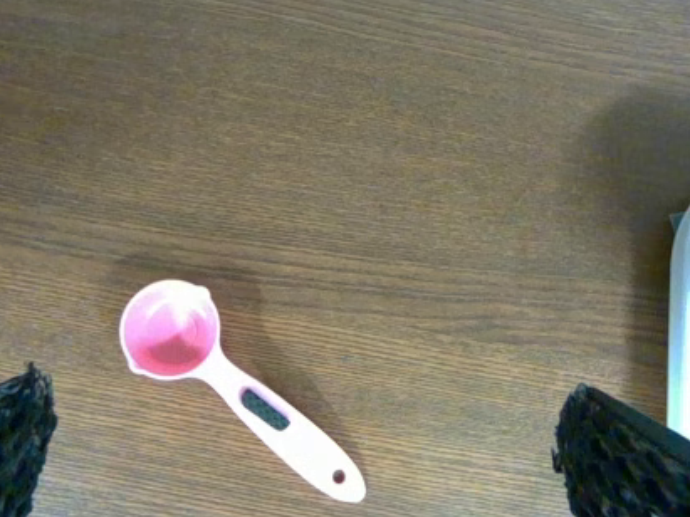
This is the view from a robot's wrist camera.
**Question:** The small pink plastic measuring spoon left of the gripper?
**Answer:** Yes.

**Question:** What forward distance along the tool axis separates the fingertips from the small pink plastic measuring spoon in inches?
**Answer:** 6.0 in.

